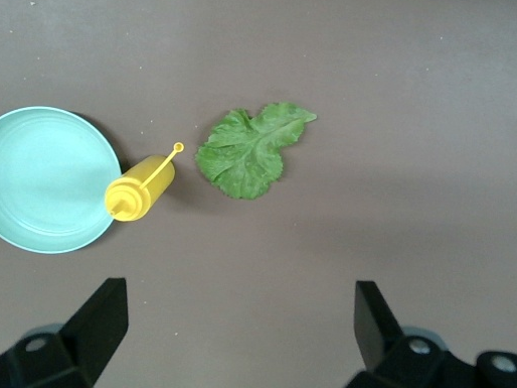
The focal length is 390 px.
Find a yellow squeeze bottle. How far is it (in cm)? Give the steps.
Pixel: (130, 197)
Edges: (111, 215), (182, 144)
Size in the image = √((182 − 111)² + (215 − 144)²) = 100 px
Real size ≈ 10.0 cm
Depth = focal length × real size ÷ size in the image = 390 × 10.0 ÷ 100 = 39.0 cm
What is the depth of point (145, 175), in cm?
42.2
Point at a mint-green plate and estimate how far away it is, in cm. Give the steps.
Pixel: (42, 166)
Edges: (29, 250), (54, 108)
Size in the image = √((54 − 29)² + (250 − 108)²) = 144 px
Real size ≈ 19.8 cm
Depth = focal length × real size ÷ size in the image = 390 × 19.8 ÷ 144 = 53.6 cm
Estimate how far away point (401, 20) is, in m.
0.53
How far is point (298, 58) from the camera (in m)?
0.53
